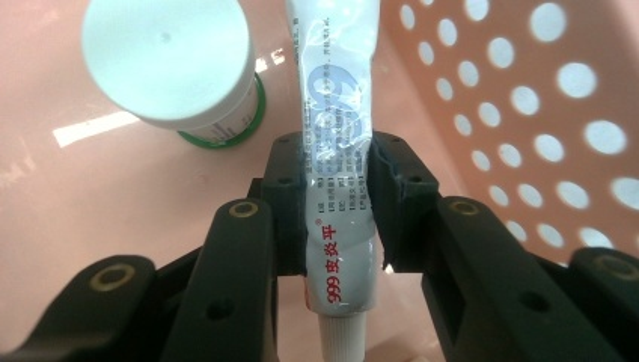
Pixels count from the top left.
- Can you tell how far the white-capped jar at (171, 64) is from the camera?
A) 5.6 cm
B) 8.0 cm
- B) 8.0 cm
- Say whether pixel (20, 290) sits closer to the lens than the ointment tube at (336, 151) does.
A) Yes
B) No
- B) No
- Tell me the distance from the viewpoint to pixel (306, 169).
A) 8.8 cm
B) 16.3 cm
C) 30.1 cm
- A) 8.8 cm
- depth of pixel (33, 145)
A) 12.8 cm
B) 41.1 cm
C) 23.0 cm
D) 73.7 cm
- A) 12.8 cm
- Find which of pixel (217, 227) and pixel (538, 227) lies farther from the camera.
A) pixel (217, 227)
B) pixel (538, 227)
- B) pixel (538, 227)
